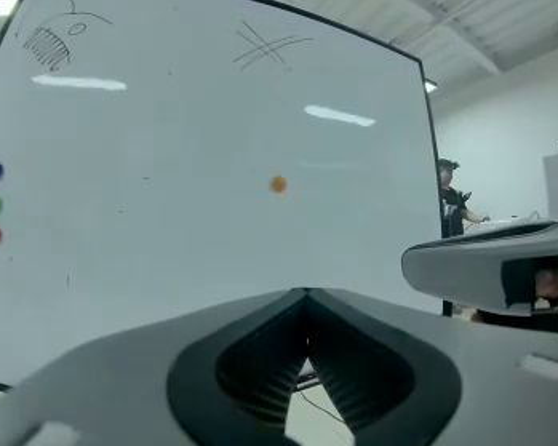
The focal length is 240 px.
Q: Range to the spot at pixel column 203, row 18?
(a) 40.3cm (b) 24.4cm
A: a
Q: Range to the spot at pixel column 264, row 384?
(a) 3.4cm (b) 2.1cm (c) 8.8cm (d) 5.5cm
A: c
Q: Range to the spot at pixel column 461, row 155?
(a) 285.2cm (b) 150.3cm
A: a
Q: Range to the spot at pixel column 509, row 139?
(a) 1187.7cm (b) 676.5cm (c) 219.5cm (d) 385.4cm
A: c
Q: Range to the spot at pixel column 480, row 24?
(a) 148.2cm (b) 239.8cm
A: a
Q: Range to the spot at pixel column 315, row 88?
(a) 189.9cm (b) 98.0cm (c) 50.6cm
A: c
